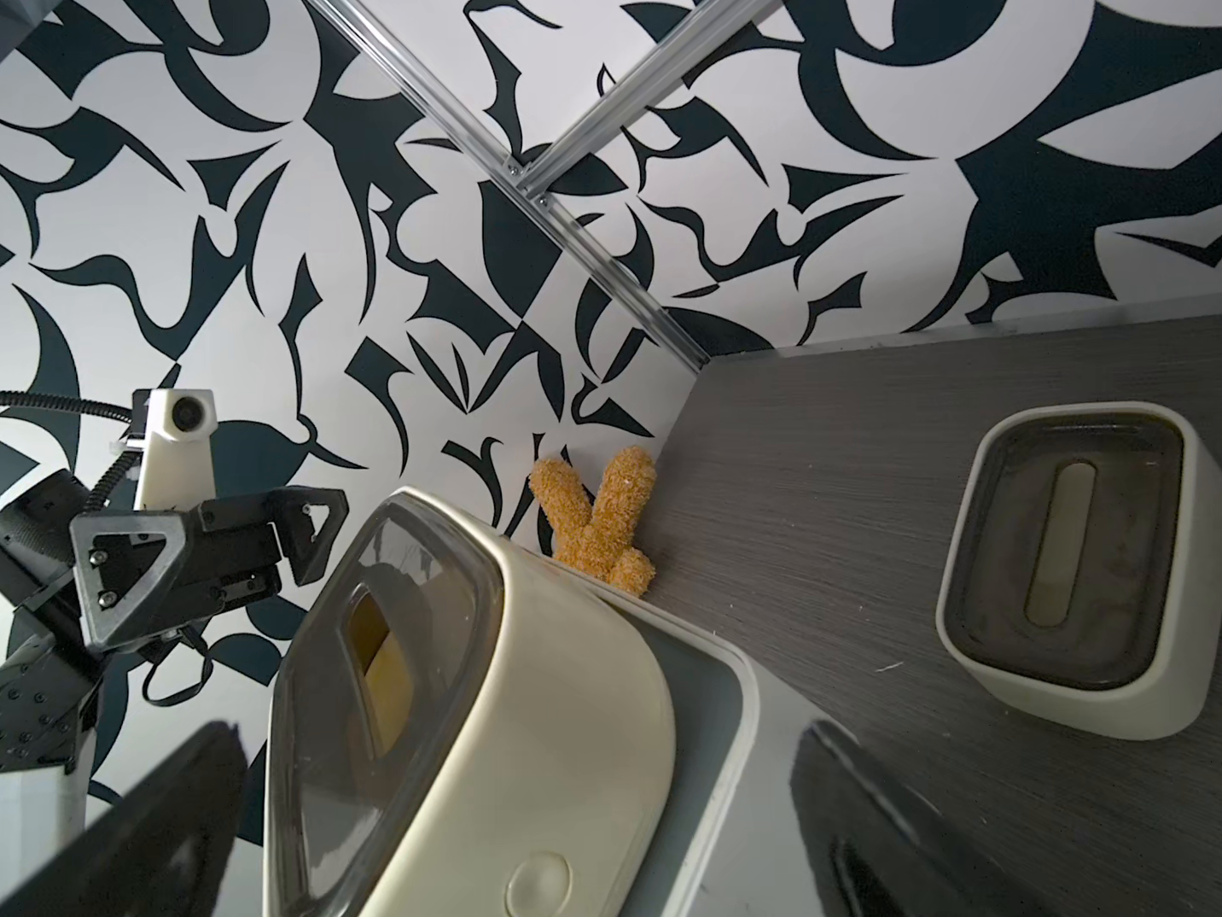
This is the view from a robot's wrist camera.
Q: After a horizontal flip of the image, would the dark lid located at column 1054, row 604 sit on the right side of the brown plush bunny?
A: No.
Q: To touch the brown plush bunny and then the dark lid, should the gripper travel to the right or left?
A: Right.
Q: To touch the dark lid, would the camera have to travel farther than the brown plush bunny is from it?
A: No.
Q: To bring the camera into contact with one of the dark lid or the brown plush bunny, which needs less travel?
A: The dark lid.
